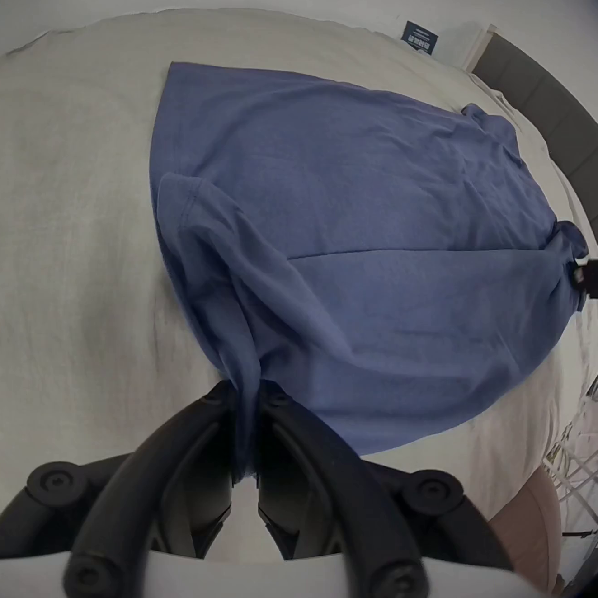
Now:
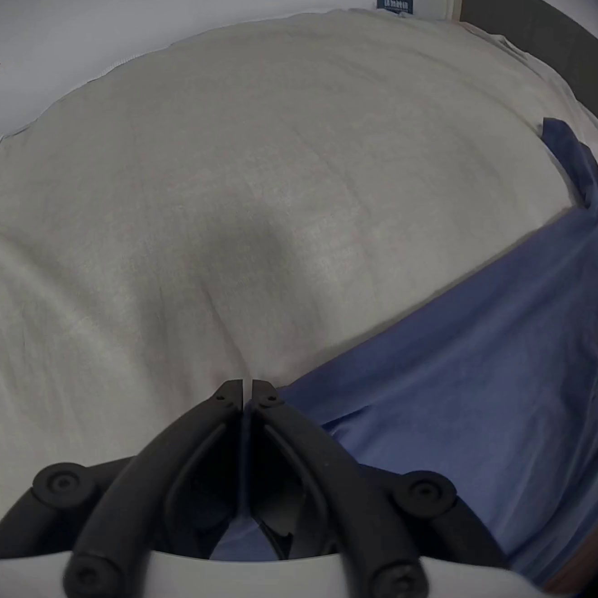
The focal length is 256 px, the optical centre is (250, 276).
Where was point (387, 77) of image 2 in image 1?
[370, 68]
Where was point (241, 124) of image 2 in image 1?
[258, 55]
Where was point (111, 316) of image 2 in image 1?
[139, 105]
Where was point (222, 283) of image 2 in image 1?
[221, 102]
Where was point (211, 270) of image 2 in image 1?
[217, 97]
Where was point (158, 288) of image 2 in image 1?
[179, 98]
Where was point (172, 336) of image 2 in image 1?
[180, 115]
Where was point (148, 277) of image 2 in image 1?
[174, 94]
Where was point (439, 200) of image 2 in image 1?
[372, 117]
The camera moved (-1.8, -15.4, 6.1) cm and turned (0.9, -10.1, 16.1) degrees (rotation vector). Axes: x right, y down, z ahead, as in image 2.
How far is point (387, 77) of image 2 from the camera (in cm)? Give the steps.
Match in image 1: (370, 68)
Lens distortion: too large to triangulate
Depth by eye ≈ 22.1 cm
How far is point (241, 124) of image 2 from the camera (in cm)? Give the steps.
Match in image 1: (258, 55)
Lens distortion: too large to triangulate
Depth by eye ≈ 21.0 cm
